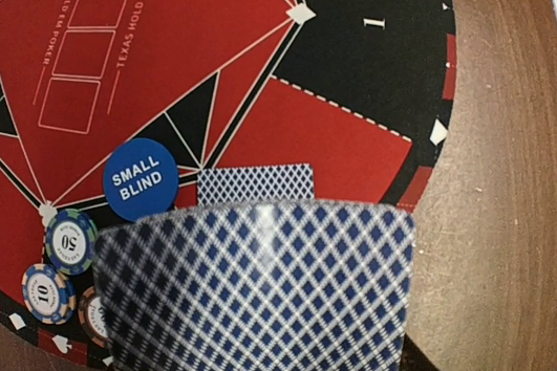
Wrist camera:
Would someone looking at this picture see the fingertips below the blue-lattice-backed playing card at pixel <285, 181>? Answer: Yes
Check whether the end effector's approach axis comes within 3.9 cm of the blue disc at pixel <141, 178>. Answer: No
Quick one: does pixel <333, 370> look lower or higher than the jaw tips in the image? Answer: Lower
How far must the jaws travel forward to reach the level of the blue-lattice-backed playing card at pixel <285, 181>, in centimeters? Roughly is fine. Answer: 10 cm
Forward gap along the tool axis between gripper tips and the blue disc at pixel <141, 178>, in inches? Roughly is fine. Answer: 4 in
